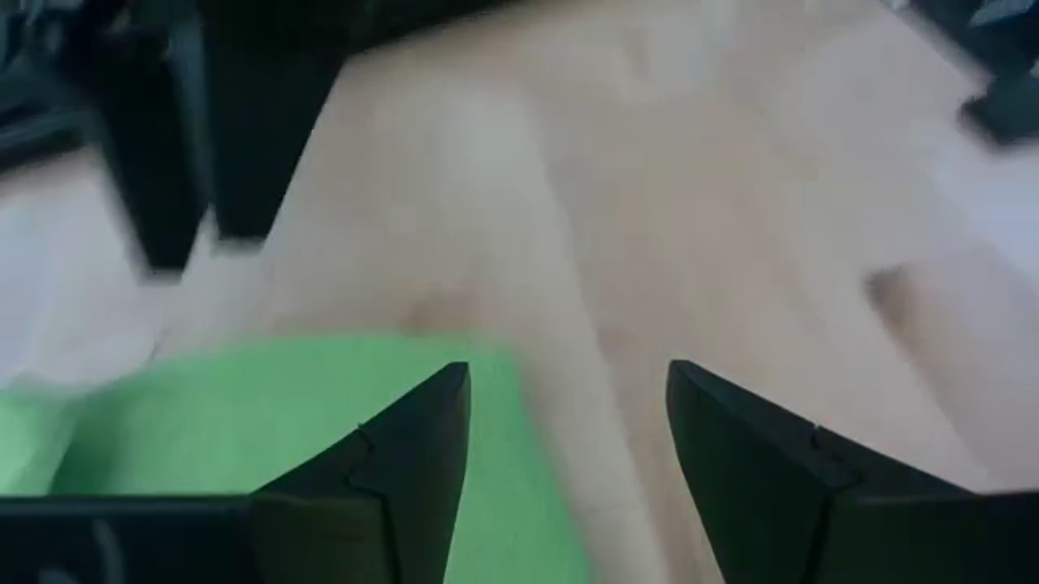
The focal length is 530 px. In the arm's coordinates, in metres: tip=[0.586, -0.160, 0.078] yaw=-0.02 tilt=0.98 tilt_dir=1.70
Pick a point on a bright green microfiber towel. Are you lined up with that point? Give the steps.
Bright green microfiber towel: at (211, 422)
Where the gripper would land, going straight down: (604, 479)
Offset right in the image ≈ -0.154 m
Offset up in the image ≈ 0.031 m
Image right, in the arm's axes = (cos(yaw), sin(yaw)) = (cos(-0.02), sin(-0.02)) = (1.000, -0.020)
Image up, in the arm's axes = (-sin(yaw), cos(yaw)) = (0.020, 1.000)
Move = offset right × image right + offset up × image up = -0.154 × (1.000, -0.020) + 0.031 × (0.020, 1.000) = (-0.153, 0.034) m
Target = tip + move = (0.586, -0.160) + (-0.153, 0.034) = (0.433, -0.126) m
Length of the move = √((-0.153)² + 0.034²) = 0.157 m
Lined up (within 0.02 m)? 0.157 ≥ 0.02, so no
